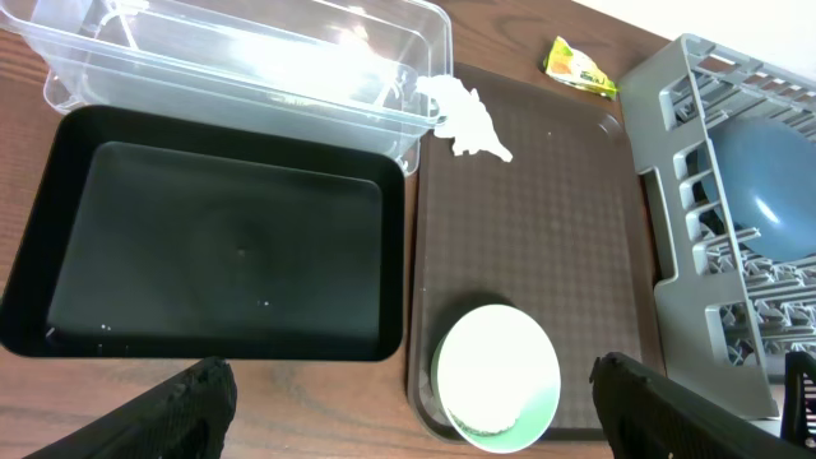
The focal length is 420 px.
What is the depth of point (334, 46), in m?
0.437
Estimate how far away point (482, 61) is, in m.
0.527
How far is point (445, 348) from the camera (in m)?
0.352
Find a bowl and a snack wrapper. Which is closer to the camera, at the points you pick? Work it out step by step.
Bowl: at (494, 367), depth ≈ 38.7 cm
Snack wrapper: at (570, 68), depth ≈ 56.8 cm
Depths: 38.7 < 56.8
Closer to the camera: bowl
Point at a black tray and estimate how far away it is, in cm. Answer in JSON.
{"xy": [211, 247], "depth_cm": 34.9}
